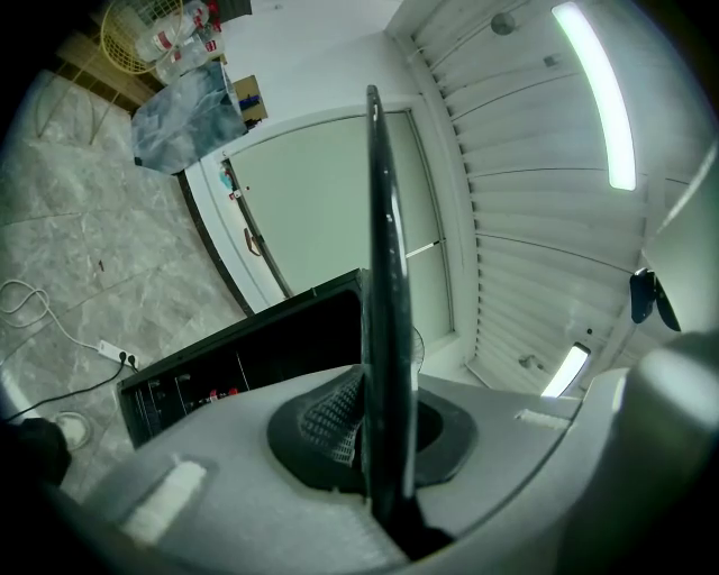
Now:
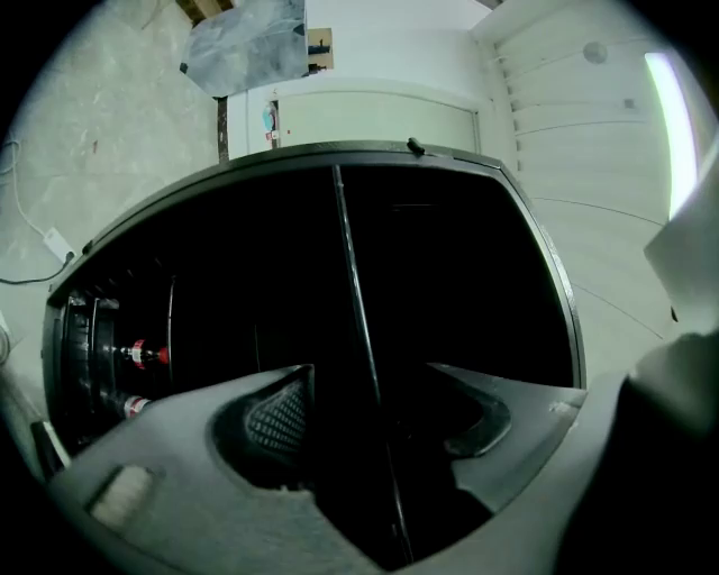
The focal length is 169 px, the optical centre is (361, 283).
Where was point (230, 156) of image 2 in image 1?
[205, 224]
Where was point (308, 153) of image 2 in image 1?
[275, 313]
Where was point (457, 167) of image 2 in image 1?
[329, 294]
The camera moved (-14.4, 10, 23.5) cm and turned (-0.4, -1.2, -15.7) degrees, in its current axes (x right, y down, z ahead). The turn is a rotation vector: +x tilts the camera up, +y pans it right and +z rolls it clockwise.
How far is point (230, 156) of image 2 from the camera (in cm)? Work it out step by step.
Same point in image 1: (205, 224)
Lens distortion: too large to triangulate
Depth by eye ≈ 98.3 cm
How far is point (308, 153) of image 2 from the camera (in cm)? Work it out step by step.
Same point in image 1: (275, 313)
Lens distortion: too large to triangulate
Depth by eye ≈ 11.1 cm
